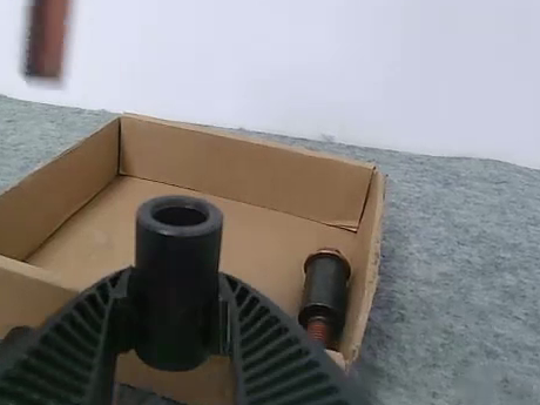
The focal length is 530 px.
Would the sleeve go between two walls 45 millimetres apart?
Yes.
Guess the length of the sleeve.
38 millimetres.
What's the camera depth reading for the sleeve?
107 millimetres.
